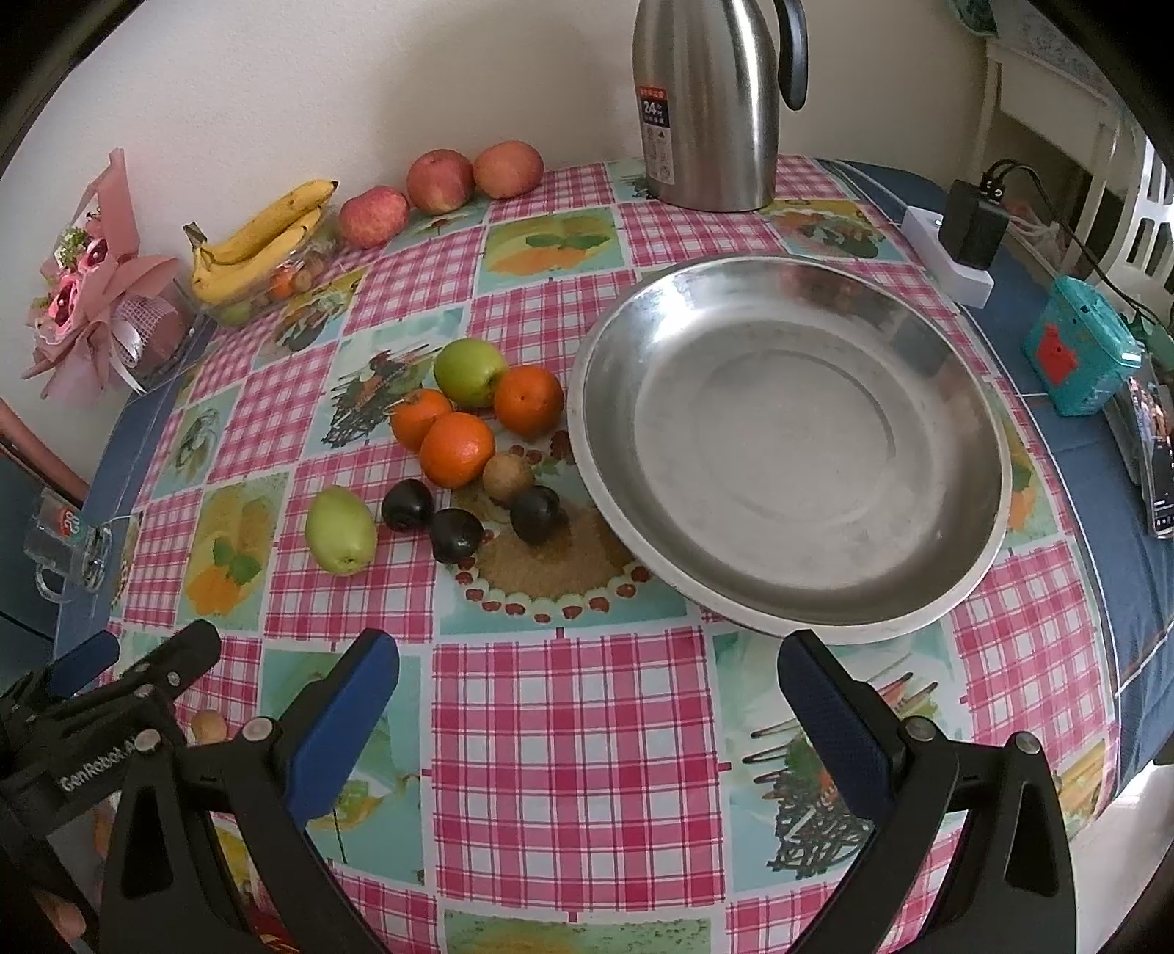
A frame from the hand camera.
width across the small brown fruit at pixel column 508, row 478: 0.025 m.
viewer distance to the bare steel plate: 0.219 m.
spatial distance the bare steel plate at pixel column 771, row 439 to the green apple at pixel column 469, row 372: 0.164 m.
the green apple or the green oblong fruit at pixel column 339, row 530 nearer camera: The green oblong fruit.
